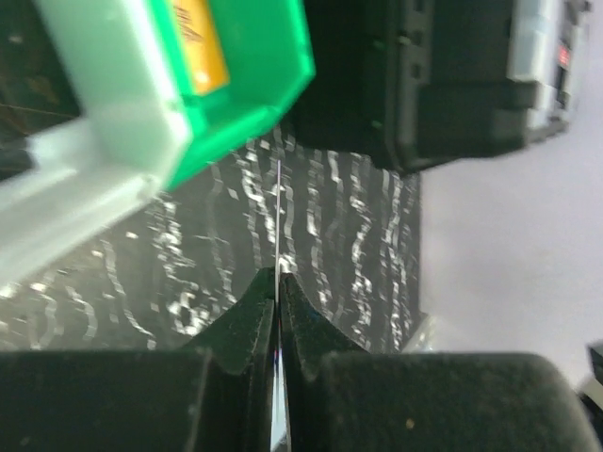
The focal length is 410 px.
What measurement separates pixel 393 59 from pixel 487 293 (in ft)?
2.07

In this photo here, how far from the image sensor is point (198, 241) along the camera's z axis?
330mm

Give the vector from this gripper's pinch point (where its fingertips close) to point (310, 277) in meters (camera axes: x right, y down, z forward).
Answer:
(0.019, 0.041, 0.327)

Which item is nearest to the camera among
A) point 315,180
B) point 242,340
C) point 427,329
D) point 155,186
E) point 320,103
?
point 242,340

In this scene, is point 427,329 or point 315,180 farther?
point 427,329

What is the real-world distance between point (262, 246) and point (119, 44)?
0.24 metres

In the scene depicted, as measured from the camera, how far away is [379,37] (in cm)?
32.3

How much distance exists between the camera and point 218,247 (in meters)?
0.35

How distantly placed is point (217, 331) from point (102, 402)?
0.06 metres

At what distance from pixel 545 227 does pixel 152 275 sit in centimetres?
66.9

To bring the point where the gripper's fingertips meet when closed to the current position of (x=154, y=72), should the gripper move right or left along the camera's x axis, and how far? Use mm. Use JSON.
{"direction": "left", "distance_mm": 61}

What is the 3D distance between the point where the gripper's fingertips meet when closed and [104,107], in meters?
0.15

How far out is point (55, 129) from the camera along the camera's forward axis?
0.732 feet

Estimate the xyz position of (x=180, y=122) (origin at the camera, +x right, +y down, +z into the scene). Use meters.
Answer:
(-0.062, -0.053, 0.206)

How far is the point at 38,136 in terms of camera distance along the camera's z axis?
0.22 m

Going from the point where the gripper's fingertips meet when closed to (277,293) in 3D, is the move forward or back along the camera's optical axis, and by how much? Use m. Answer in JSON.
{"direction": "back", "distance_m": 0.030}

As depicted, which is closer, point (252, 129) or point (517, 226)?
point (252, 129)

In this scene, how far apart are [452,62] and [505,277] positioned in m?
0.59

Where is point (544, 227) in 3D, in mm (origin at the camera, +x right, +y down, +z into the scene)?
(414, 3, 711)

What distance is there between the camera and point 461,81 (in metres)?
0.31

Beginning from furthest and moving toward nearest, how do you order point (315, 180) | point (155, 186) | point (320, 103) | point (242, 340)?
point (315, 180) → point (320, 103) → point (155, 186) → point (242, 340)

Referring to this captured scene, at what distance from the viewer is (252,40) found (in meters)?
0.29

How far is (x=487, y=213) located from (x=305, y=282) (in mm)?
447

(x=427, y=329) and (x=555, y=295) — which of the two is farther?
(x=427, y=329)

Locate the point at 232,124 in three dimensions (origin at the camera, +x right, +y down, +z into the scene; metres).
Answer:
(-0.049, -0.072, 0.287)

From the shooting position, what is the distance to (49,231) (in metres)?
0.20

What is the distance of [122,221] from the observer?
0.27 metres
